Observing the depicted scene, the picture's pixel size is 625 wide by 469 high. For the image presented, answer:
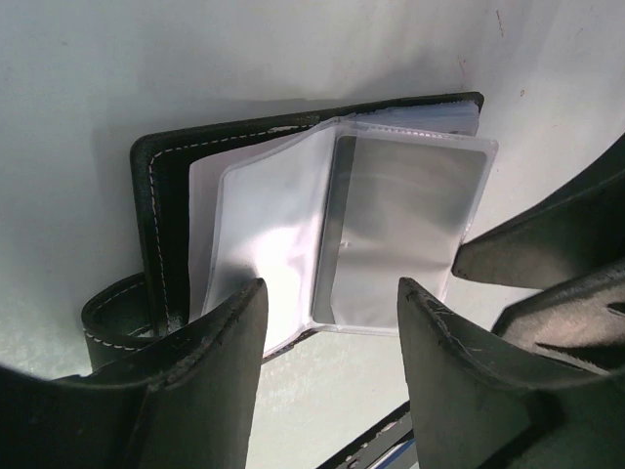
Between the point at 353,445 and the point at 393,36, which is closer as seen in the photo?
the point at 393,36

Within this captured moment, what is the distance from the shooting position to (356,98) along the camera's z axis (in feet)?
0.481

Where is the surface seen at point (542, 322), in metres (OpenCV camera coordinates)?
(0.077, 0.029, 0.135)

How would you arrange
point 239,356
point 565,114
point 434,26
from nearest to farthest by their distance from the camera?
point 239,356, point 434,26, point 565,114

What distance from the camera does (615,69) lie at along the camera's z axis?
312 millimetres

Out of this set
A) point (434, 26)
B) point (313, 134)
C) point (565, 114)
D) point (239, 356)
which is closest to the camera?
point (239, 356)

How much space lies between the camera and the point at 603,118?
346 mm

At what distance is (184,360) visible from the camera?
7.9 cm

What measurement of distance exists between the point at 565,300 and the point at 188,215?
0.120m

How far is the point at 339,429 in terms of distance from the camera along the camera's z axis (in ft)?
0.901

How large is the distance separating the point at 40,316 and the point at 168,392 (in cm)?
6.8

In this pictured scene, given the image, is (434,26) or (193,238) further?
(434,26)

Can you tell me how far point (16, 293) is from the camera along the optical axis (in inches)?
4.07

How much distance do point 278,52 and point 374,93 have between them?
0.150 feet

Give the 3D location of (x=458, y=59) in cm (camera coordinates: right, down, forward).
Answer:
(6.2, -7.5, 17.5)

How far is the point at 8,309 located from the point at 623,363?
193 millimetres

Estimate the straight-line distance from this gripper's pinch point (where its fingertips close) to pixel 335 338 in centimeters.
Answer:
7.6

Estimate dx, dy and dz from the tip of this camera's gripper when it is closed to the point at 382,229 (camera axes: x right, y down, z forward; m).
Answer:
(0.020, -0.020, 0.011)

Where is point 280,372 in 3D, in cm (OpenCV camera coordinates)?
(-1.5, 6.5, 19.7)

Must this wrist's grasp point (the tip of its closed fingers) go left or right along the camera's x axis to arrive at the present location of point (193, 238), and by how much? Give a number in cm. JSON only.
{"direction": "left", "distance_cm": 3.9}

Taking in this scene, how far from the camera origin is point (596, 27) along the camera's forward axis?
9.97 inches

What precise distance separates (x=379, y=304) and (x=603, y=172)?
0.106 metres

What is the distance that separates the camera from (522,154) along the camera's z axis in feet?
0.879

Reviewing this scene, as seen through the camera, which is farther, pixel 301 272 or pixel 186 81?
pixel 301 272

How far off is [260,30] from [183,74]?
0.025m

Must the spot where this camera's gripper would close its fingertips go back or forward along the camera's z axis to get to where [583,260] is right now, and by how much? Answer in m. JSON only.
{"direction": "forward", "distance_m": 0.029}

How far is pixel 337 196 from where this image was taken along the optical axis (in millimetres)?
153
